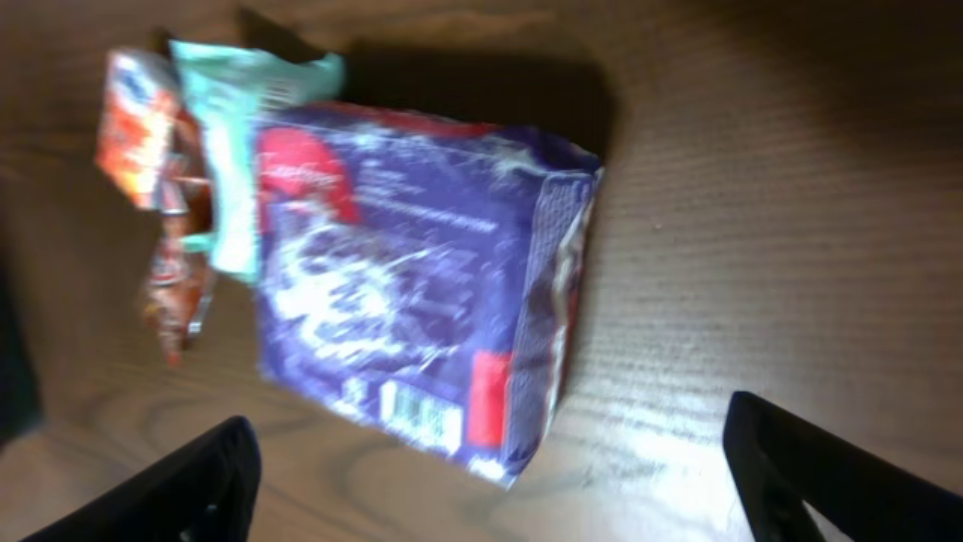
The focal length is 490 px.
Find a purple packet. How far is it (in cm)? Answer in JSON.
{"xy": [426, 210], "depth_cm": 15.0}
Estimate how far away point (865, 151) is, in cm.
14.4
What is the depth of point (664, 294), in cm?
18.0
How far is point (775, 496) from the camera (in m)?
0.082
